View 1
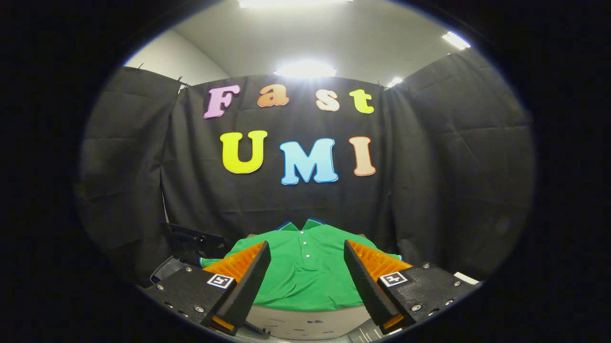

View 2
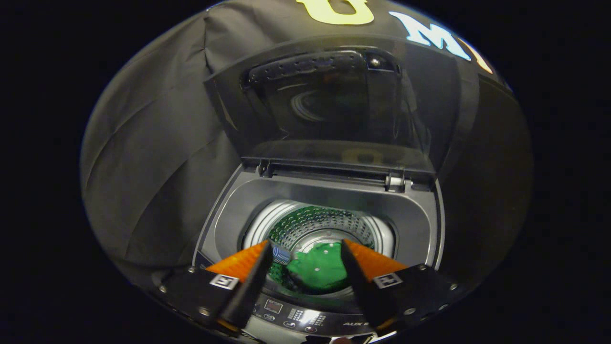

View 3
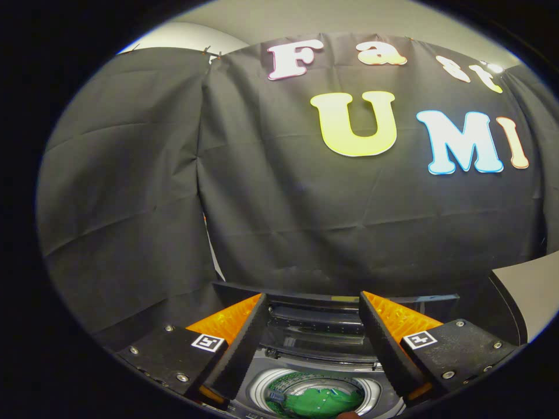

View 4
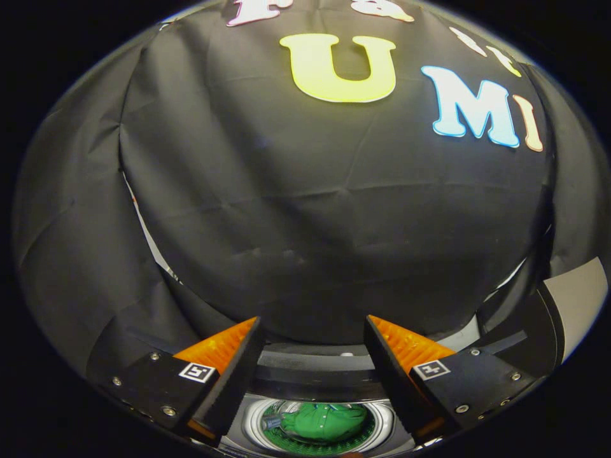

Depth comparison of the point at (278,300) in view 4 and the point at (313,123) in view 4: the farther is the point at (278,300) in view 4.
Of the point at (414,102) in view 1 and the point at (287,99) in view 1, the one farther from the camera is the point at (287,99) in view 1.
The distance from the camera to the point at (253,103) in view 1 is 0.947 metres.
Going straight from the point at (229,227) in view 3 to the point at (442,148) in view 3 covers 0.881 metres.
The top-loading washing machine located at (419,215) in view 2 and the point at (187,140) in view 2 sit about 0.770 metres from each other.
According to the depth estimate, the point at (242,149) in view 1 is 0.930 metres from the camera.
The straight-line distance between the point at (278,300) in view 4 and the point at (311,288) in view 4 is 0.132 metres.
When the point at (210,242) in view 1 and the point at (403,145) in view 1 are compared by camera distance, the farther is the point at (403,145) in view 1.
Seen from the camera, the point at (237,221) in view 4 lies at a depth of 0.550 metres.
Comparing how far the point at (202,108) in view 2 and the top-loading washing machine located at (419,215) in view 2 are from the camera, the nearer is the top-loading washing machine located at (419,215) in view 2.
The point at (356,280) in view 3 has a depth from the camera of 0.652 metres.
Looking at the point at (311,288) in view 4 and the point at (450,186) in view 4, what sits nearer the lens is the point at (450,186) in view 4.
